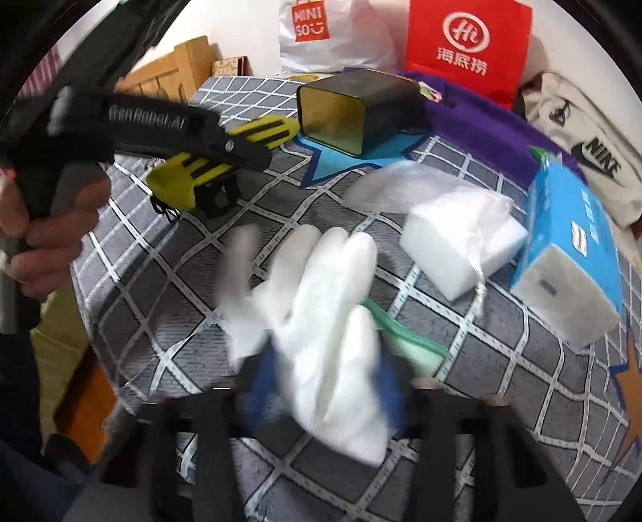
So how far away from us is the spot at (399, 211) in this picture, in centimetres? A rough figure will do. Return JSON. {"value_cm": 17}
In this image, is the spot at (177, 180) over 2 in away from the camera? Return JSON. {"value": true}
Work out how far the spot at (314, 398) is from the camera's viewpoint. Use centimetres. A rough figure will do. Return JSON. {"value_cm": 9}
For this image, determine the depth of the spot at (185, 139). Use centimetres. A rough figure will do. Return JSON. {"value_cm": 8}
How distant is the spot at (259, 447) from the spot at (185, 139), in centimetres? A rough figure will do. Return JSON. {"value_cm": 14}
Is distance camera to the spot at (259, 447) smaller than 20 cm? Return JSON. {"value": true}
